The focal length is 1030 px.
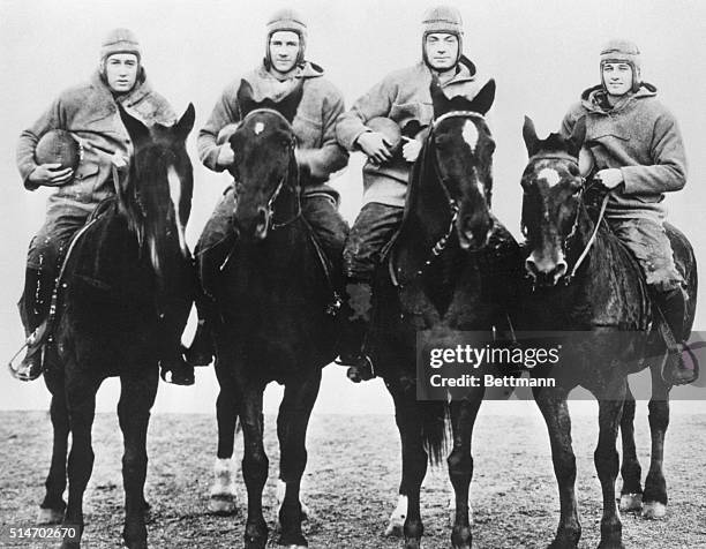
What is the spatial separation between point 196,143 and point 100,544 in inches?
115

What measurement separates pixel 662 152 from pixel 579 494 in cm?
318

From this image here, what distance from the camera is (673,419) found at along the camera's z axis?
12.4 m

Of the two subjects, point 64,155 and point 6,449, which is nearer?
point 64,155

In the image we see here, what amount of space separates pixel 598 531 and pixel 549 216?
2.65 metres

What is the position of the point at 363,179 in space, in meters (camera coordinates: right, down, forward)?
(0.08, -0.70, 7.57)

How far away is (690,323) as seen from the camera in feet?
26.6

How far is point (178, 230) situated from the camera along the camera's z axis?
20.6 feet

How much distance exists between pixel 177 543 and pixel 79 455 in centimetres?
108

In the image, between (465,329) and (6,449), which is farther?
(6,449)

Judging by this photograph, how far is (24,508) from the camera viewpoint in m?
8.33

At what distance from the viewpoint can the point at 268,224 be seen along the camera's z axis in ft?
20.4

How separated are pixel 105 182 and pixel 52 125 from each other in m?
0.61

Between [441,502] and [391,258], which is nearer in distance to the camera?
[391,258]

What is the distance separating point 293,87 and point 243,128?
764 mm

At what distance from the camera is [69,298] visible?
6.80m

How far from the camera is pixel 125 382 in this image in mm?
6723

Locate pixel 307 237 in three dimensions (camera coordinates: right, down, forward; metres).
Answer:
(-0.30, -0.25, 6.82)

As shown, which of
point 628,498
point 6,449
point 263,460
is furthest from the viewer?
point 6,449

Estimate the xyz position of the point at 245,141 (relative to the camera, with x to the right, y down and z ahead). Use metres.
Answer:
(-0.65, -0.80, 6.22)

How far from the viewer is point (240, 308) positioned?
21.8ft

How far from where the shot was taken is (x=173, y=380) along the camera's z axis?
23.8 feet

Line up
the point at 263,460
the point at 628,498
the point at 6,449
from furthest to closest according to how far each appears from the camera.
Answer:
the point at 6,449
the point at 628,498
the point at 263,460
